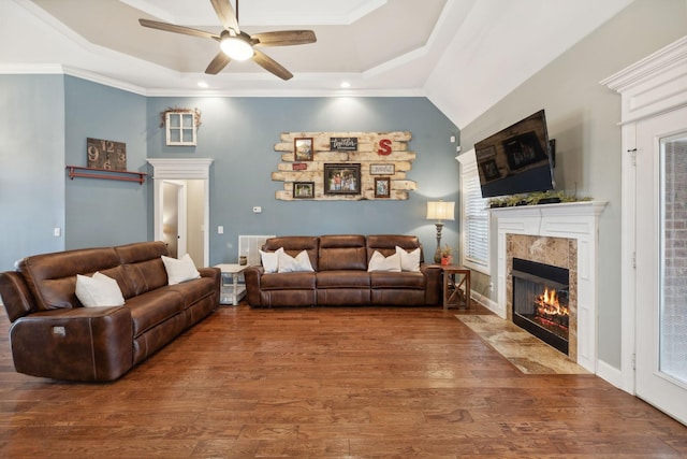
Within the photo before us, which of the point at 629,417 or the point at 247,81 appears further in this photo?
the point at 247,81

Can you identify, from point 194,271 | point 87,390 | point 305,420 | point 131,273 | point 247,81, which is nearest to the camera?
point 305,420

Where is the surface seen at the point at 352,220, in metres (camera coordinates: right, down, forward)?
(0.16, -0.15, 5.14)

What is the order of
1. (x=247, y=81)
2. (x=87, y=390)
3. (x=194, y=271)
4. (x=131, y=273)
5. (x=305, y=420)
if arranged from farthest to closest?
1. (x=247, y=81)
2. (x=194, y=271)
3. (x=131, y=273)
4. (x=87, y=390)
5. (x=305, y=420)

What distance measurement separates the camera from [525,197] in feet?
10.5

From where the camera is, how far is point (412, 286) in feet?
13.9

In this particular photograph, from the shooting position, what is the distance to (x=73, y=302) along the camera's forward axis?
101 inches

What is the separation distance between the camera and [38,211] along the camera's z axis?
4148 millimetres

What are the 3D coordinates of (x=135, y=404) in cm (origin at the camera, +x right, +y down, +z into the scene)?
(-141, 119, 200)

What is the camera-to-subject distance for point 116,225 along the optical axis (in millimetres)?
4703

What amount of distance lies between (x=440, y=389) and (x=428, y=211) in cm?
300

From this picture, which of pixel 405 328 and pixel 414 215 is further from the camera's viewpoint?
pixel 414 215

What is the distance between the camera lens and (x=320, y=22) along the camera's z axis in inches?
144

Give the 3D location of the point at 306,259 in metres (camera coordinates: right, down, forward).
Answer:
(-0.57, 0.47, 4.58)

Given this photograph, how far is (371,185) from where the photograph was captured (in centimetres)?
507

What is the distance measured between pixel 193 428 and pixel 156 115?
5.08 metres

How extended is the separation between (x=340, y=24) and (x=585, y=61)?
2.63 metres

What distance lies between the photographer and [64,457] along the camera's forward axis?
1565 millimetres

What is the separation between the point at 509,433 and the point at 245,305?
3.58 metres

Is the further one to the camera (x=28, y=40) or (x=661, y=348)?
(x=28, y=40)

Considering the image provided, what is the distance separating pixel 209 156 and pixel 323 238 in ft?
7.96

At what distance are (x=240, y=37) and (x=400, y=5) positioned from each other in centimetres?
189

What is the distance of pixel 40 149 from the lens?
13.6ft
